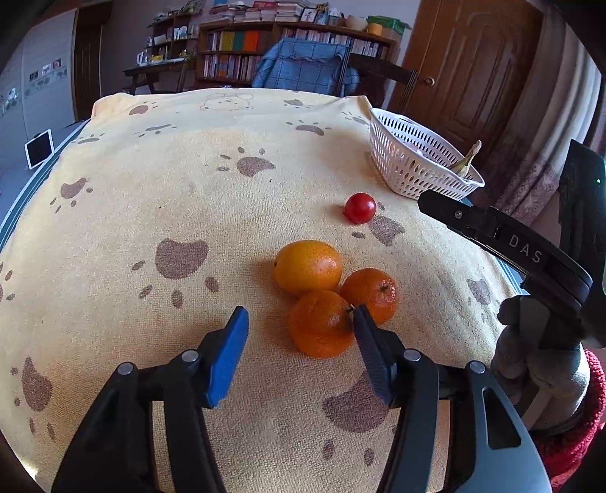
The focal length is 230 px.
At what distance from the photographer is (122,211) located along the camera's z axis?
16.9cm

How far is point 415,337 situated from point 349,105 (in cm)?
51.6

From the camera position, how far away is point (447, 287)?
0.191 metres

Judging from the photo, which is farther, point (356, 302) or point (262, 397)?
point (356, 302)

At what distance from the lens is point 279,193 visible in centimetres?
22.4

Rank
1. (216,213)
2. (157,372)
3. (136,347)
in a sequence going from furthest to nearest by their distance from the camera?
(216,213), (136,347), (157,372)

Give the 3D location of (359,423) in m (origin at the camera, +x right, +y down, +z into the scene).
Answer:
(0.034, 0.100, 0.104)

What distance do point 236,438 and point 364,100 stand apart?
64.6cm

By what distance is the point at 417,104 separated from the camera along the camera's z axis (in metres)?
1.185

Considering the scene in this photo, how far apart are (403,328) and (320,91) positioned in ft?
4.433

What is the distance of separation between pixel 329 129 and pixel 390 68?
1004 millimetres

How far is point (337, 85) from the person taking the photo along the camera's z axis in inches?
41.37

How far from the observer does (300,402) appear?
10.9 cm

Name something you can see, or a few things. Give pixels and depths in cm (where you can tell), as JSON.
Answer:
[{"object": "red tomato", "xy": [360, 208], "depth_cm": 20.7}, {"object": "wooden door", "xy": [474, 68]}, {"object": "yellow paw-print cloth", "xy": [189, 182], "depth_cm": 20.9}, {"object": "white basket", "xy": [417, 163], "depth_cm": 21.3}]

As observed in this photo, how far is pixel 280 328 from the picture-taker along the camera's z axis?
13.9cm

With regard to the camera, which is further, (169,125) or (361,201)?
(169,125)

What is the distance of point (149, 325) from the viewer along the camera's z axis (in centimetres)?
11.8

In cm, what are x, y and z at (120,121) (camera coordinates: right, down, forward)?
(-33.3, -23.6, 28.2)
